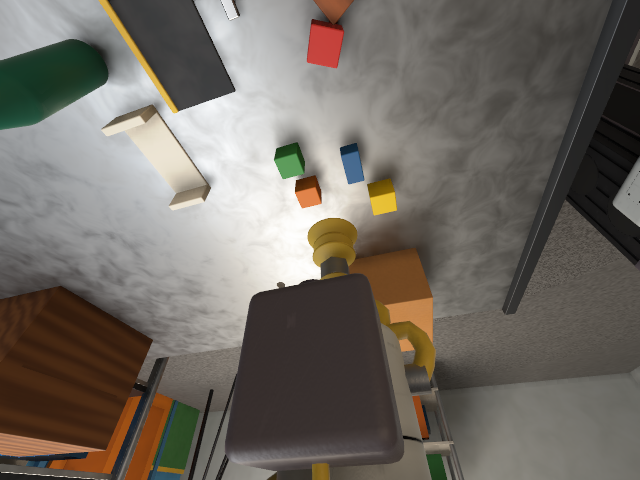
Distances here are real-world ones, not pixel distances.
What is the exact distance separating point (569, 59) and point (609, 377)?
18.413 ft

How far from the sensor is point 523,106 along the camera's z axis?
42.3cm

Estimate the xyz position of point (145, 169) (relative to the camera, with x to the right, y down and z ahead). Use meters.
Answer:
(-0.317, -0.128, 0.493)

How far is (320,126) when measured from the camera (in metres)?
0.441

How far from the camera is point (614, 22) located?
0.336 m

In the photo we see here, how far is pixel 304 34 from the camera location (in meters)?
0.355

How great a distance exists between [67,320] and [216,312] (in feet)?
1.249

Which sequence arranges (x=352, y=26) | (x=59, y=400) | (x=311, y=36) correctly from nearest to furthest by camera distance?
(x=311, y=36) → (x=352, y=26) → (x=59, y=400)

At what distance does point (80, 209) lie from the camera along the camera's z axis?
0.557m

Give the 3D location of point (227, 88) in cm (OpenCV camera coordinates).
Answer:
(-13.4, -22.0, 39.4)

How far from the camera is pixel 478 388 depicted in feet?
13.881

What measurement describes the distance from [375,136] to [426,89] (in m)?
0.097

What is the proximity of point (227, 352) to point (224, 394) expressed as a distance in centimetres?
172.4

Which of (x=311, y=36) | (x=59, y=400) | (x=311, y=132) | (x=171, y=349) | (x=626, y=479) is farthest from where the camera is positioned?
(x=626, y=479)

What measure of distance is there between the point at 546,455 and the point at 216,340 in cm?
485.1

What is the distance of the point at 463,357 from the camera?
3383 mm

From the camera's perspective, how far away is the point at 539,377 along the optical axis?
3959 millimetres

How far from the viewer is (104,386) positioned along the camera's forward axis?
0.798 metres

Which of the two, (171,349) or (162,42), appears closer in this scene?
(162,42)

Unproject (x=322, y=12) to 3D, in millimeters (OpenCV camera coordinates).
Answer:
(3, -284, 339)

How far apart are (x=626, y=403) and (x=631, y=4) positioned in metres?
5.600

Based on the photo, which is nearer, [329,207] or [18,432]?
[329,207]

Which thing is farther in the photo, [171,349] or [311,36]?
[171,349]
